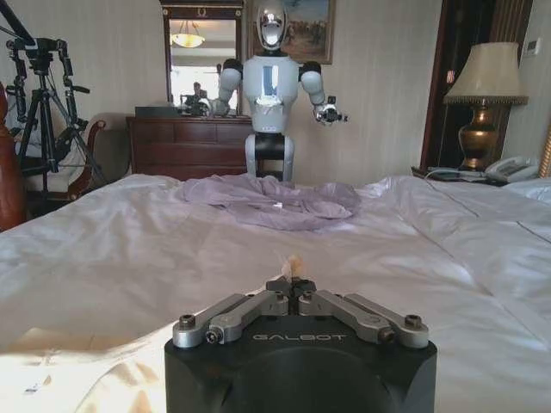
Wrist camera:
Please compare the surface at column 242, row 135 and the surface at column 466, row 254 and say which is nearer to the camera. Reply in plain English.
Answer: It looks like the surface at column 466, row 254 is nearer.
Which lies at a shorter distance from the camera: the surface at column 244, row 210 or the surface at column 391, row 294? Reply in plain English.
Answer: I'd say the surface at column 391, row 294.
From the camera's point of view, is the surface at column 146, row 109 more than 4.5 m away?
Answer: No
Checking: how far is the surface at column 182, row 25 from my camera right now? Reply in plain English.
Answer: 3.03 m.
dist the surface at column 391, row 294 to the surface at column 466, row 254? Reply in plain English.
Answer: Straight line: 0.25 m.
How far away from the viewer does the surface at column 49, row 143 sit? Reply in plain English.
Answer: Its depth is about 1.78 m.
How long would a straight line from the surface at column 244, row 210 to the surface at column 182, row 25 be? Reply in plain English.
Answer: Roughly 2.75 m in a straight line.
